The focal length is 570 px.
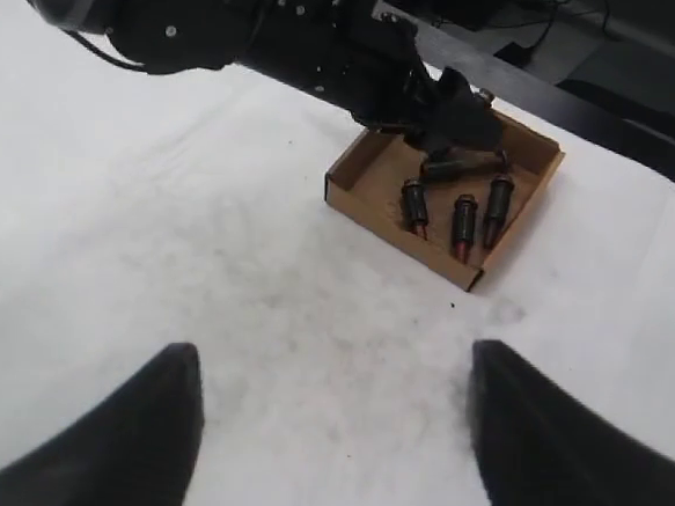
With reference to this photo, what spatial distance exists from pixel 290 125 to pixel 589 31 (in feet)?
4.980

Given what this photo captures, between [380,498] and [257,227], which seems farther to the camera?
[257,227]

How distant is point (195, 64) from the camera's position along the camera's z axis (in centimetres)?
30.4

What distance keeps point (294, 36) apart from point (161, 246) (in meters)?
0.238

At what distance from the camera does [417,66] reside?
36.4 centimetres

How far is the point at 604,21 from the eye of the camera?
1744 mm

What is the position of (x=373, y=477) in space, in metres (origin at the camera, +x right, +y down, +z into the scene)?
(0.025, 0.155, 0.404)

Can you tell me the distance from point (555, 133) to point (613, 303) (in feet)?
0.619

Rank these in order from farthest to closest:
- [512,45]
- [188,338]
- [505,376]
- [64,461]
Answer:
[512,45] → [188,338] → [505,376] → [64,461]

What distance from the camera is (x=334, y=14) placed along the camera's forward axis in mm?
333

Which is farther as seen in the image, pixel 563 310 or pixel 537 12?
pixel 537 12

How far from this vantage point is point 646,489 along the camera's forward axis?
0.069m

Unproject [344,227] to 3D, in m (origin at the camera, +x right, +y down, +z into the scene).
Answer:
(0.006, -0.023, 0.504)

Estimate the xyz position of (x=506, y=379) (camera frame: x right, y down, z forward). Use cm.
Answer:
(2.9, 2.2, 10.0)

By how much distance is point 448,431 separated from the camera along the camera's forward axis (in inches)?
16.63

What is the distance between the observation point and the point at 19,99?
1.825ft

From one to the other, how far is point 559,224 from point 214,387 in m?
0.332

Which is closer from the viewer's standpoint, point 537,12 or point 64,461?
point 64,461

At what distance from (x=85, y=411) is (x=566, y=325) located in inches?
14.75

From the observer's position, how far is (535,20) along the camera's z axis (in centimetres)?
173.6

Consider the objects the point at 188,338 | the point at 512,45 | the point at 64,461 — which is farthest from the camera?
the point at 512,45

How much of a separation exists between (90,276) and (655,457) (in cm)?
45.8

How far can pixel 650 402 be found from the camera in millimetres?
443
